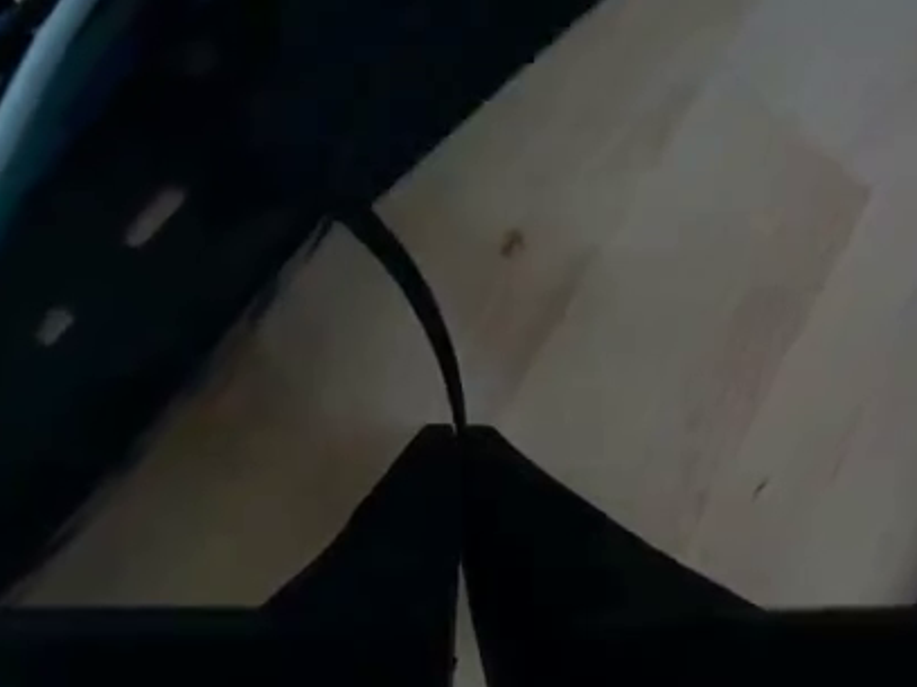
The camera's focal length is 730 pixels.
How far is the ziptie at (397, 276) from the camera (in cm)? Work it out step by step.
Actual span ≈ 4.0 cm
Endpoints: (358, 207), (465, 397)
Apparent span = √((465 − 358)² + (397 − 207)²) = 218 px
Distance from the camera = focal length × actual span / apparent span = 730 × 4.0 / 218 = 13.4 cm
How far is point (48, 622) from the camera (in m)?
0.035
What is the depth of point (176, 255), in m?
0.109
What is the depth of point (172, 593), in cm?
12.2
